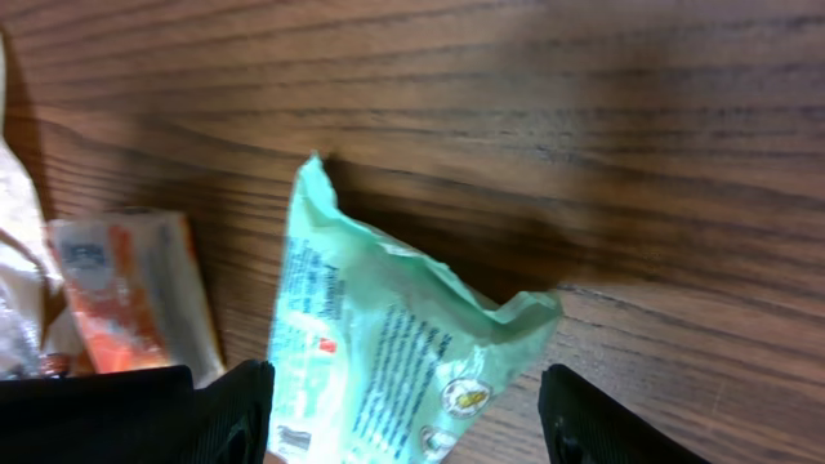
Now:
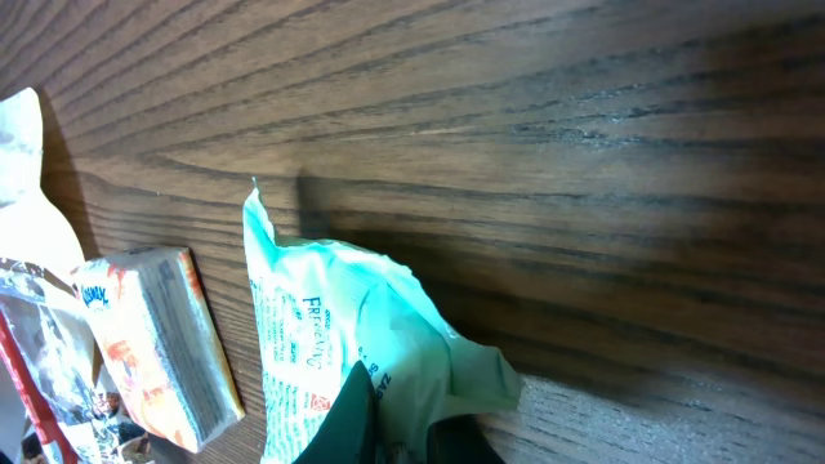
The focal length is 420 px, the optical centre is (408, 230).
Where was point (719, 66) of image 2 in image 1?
[680, 128]
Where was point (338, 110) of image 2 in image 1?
[381, 109]
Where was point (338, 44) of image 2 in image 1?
[391, 54]
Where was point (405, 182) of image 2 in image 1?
[434, 176]
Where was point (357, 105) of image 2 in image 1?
[400, 107]
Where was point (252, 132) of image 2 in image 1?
[284, 113]
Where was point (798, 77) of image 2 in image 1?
[722, 144]
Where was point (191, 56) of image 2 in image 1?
[225, 32]
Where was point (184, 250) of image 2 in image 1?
[184, 215]
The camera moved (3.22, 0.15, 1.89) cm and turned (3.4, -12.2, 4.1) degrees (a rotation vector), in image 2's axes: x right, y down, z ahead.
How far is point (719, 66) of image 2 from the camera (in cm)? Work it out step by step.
Same point in image 1: (680, 128)
Lens distortion: small
Without the rotation = (680, 128) rotated by (-3.4, 12.2, -4.1) degrees = (814, 112)
Disparity in x = 814 - 719 = 95 px
Pixels from centre = 814 - 408 = 406 px
Depth = (focal length * move right - pixels from centre * move ahead) / disparity = (420 * 3.22 - 406 * 1.89) / 95 = (1352.4 - 767.34) / 95 = 585.06 / 95 = 6.2 cm
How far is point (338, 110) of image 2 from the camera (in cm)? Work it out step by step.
Same point in image 1: (381, 109)
Lens distortion: small
Without the rotation = (381, 109) rotated by (-3.4, 12.2, -4.1) degrees = (463, 134)
Disparity in x = 463 - 338 = 125 px
Pixels from centre = 463 - 408 = 55 px
Depth = (focal length * move right - pixels from centre * move ahead) / disparity = (420 * 3.22 - 55 * 1.89) / 125 = (1352.4 - 103.95) / 125 = 1248.45 / 125 = 10.0 cm
